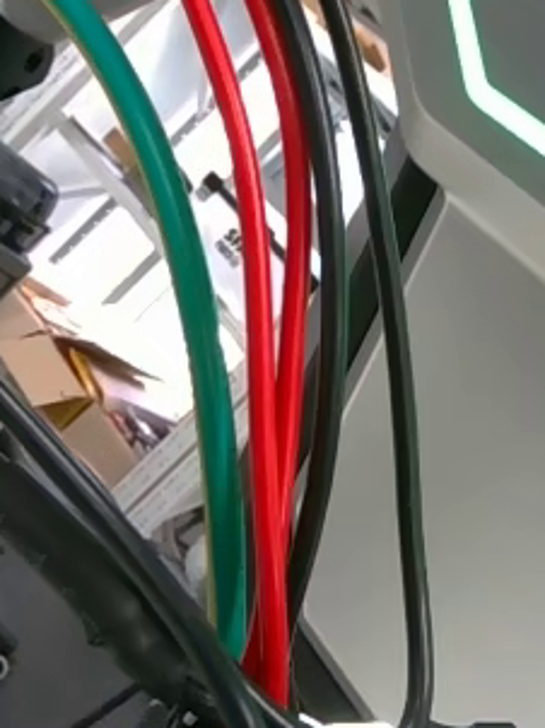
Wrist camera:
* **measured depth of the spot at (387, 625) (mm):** 182
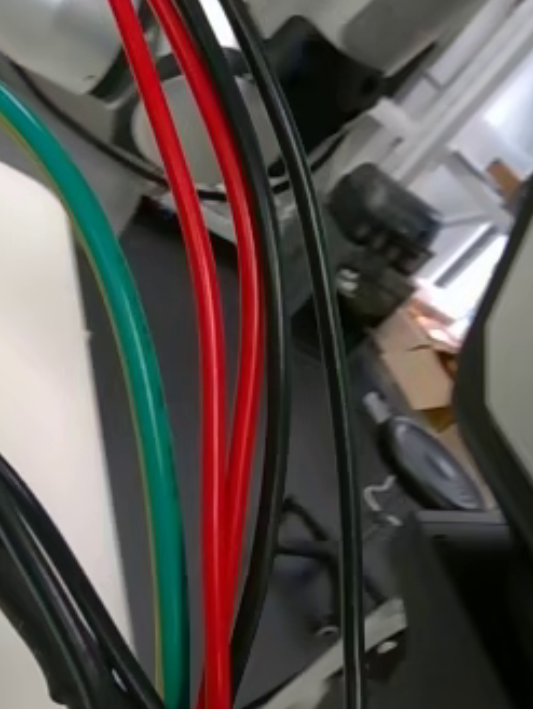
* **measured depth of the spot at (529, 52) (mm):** 2959
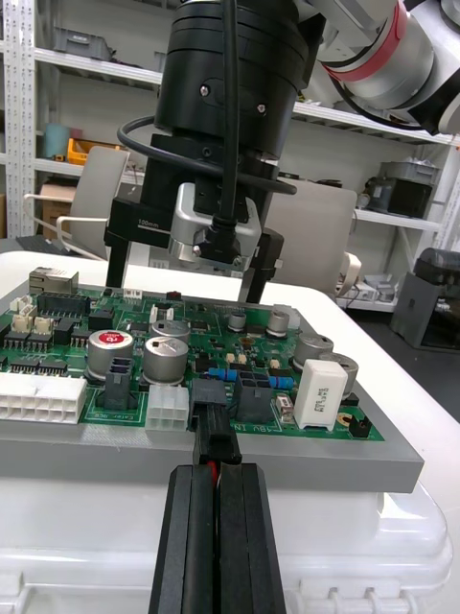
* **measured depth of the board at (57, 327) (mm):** 180
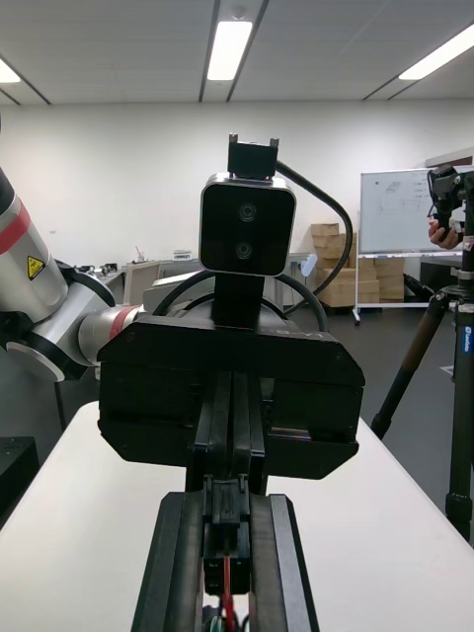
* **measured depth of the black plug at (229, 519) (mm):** 85
